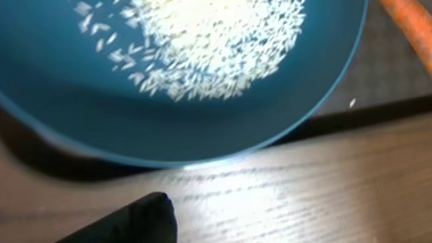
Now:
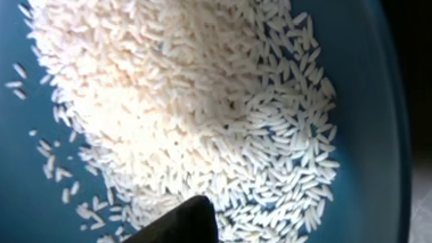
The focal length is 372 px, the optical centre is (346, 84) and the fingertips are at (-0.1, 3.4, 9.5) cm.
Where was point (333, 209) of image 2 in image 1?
[302, 37]
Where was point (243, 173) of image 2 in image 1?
[252, 21]
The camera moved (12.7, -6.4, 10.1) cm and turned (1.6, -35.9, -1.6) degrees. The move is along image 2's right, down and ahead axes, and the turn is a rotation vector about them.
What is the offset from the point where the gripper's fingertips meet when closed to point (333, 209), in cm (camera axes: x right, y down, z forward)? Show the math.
In image 1: (302, 37)
Lens distortion: small
Without the rotation = (302, 37) rotated by (-1.6, 35.9, 1.6) degrees = (555, 44)
Parallax in x = 555 - 333 = 222 px
Pixels from centre = 555 - 346 = 209 px
Depth = (focal length × move right - pixels from centre × move ahead) / parallax = (372 × 12.7 - 209 × 10.1) / 222 = (4724.4 - 2110.9) / 222 = 2613.5 / 222 = 11.8 cm
Right of the camera = (x - centre x) × depth / focal length = (333 - 346) × 11.8 / 372 = -0.4 cm
Down from the camera = (y - centre y) × depth / focal length = (209 - 84) × 11.8 / 372 = 4.0 cm
From the fingertips = (right, down, depth) - fingertips = (-0.4, 4.0, 11.8) - (-0.1, 3.4, 9.5) = (-0.3, 0.6, 2.3) cm
Between the fingers? no
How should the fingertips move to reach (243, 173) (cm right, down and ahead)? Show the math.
In image 1: (252, 21)
Lens distortion: small
Without the rotation = (252, 21) rotated by (-1.6, 35.9, 1.6) degrees = (496, 30)
Parallax in x = 496 - 243 = 253 px
Pixels from centre = 496 - 346 = 150 px
Depth = (focal length × move right - pixels from centre × move ahead) / parallax = (372 × 12.7 - 150 × 10.1) / 253 = (4724.4 - 1515) / 253 = 3209.4 / 253 = 12.7 cm
Right of the camera = (x - centre x) × depth / focal length = (243 - 346) × 12.7 / 372 = -3.5 cm
Down from the camera = (y - centre y) × depth / focal length = (173 - 84) × 12.7 / 372 = 3.0 cm
From the fingertips = (right, down, depth) - fingertips = (-3.5, 3.0, 12.7) - (-0.1, 3.4, 9.5) = (-3.4, -0.4, 3.2) cm
Between the fingers? no
